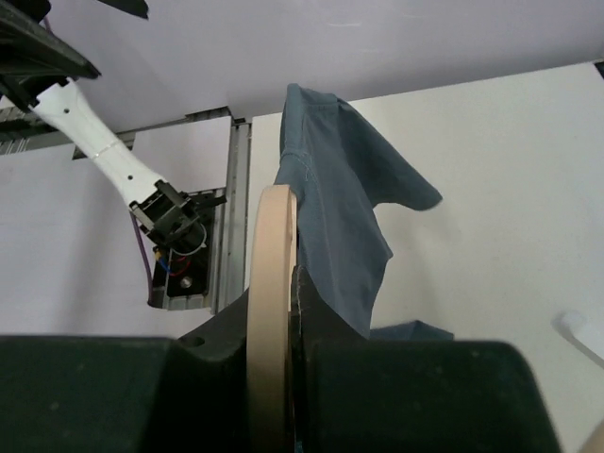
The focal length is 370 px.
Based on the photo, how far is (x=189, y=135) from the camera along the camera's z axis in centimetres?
78.7

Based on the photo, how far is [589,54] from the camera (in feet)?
2.34

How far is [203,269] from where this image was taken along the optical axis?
0.62 m

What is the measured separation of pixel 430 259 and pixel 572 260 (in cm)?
19.5

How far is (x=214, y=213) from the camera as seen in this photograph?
2.233ft

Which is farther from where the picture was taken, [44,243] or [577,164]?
[44,243]

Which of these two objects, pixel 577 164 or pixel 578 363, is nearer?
pixel 578 363

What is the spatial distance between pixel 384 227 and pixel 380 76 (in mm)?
341

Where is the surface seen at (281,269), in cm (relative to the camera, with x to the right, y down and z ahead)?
(-0.5, 0.8, 8.1)

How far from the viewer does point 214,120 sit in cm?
79.5

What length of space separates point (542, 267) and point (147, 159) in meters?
0.75

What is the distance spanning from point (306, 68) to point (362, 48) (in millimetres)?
114

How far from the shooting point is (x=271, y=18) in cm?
63.2

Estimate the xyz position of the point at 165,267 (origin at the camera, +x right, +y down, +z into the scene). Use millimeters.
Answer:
(-229, 59, 618)

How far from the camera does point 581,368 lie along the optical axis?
460mm

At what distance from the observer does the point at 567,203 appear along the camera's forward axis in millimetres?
567

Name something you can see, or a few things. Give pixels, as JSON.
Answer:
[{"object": "t-shirt", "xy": [330, 217]}]

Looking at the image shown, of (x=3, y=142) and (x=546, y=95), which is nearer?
(x=546, y=95)
